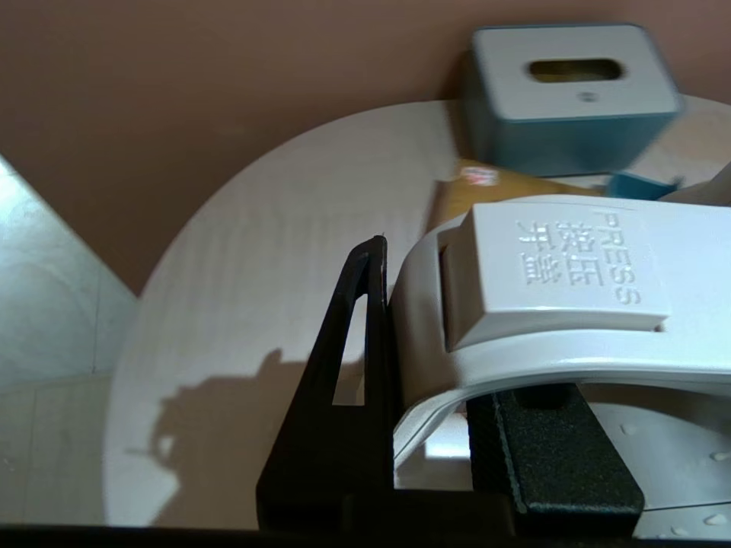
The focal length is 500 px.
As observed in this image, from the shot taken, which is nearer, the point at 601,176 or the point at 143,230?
the point at 601,176

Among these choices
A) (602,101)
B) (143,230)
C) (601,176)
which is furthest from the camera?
(143,230)

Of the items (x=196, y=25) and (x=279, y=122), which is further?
(x=279, y=122)

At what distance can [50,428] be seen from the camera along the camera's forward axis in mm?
1244

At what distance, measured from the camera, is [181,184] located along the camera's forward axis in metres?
0.600

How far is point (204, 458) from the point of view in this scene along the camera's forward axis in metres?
0.376

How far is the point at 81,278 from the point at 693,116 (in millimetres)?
1485

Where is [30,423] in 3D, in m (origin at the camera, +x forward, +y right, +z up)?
(1.249, -0.835, -0.374)

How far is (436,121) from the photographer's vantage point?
0.533 metres

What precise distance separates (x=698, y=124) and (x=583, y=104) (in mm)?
218

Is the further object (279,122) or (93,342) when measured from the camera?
(93,342)

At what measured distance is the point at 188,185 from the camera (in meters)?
0.602

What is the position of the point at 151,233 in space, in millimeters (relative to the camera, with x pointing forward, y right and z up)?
(688, -293, 55)

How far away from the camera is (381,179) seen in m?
0.501

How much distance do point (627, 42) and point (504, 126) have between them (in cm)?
16.2

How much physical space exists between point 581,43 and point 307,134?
27.8 cm

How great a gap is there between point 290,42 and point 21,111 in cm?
26.3

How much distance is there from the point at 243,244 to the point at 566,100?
31.3cm

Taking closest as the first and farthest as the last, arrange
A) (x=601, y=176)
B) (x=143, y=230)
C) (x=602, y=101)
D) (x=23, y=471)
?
(x=602, y=101) → (x=601, y=176) → (x=143, y=230) → (x=23, y=471)

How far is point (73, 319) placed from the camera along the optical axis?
1376mm

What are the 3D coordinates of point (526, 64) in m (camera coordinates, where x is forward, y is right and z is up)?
(0.436, 0.143, 0.186)

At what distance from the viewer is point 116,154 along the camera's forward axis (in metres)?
0.540

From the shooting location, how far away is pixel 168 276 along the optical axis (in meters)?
0.446
